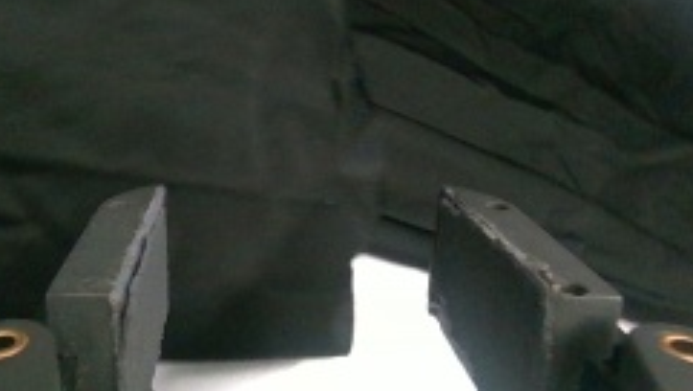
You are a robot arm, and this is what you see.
nearer to lens (the point at column 21, row 291 / the trousers at pixel column 70, row 64) ... the point at column 21, row 291
camera-to-point at column 389, row 50 distance ... 18.9 cm
camera depth of the point at column 412, row 257 ... 16.1 cm
3D distance between the trousers at pixel column 70, row 64 and the point at column 21, row 291 ... 6.1 cm
